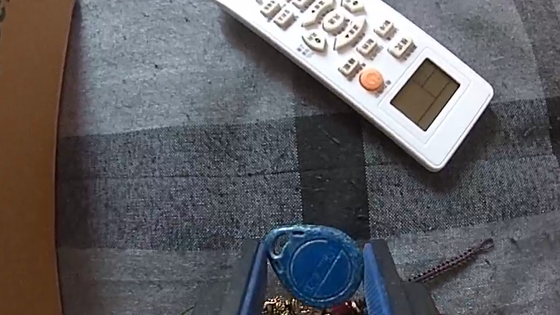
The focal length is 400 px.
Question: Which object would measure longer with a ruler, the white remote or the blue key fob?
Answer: white remote

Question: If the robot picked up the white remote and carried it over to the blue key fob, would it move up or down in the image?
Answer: down

